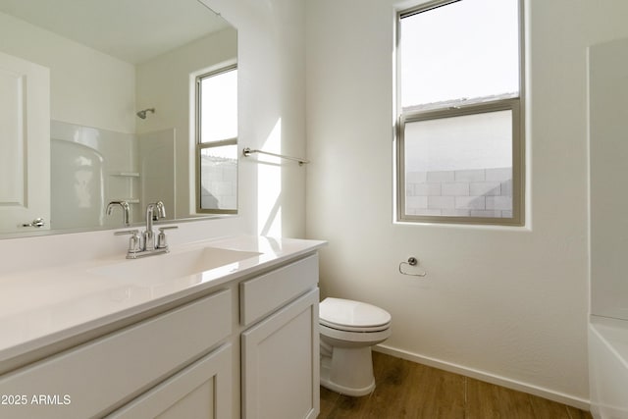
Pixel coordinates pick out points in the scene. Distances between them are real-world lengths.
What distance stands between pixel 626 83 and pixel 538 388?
5.25ft

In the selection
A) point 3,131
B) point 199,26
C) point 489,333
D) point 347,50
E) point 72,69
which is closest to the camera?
point 3,131

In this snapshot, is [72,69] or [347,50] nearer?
[72,69]

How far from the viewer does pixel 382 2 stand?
1.95m

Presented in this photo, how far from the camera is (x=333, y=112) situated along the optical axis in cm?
215

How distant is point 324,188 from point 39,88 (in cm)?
163

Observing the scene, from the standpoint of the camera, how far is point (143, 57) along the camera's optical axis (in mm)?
1186

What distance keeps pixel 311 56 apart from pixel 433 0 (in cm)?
91

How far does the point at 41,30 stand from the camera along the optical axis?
0.91 meters

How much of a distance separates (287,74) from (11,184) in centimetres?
170

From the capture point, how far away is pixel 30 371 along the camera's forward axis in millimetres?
436

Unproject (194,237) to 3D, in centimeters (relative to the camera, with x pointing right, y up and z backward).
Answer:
(-58, -14, -137)

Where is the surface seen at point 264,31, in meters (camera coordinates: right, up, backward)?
(-0.32, 1.15, -1.84)

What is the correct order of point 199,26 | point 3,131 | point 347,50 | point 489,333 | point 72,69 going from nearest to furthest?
point 3,131
point 72,69
point 199,26
point 489,333
point 347,50

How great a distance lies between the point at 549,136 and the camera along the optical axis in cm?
152

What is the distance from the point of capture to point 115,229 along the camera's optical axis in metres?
1.08

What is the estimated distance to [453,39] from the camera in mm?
1861

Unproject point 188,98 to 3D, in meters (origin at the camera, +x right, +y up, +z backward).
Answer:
(-0.61, 0.54, -1.37)

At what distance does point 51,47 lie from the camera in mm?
921

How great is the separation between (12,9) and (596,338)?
2.56 metres

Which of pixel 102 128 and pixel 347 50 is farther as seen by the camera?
pixel 347 50

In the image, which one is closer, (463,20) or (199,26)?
(199,26)

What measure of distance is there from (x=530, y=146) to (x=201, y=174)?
1.79m
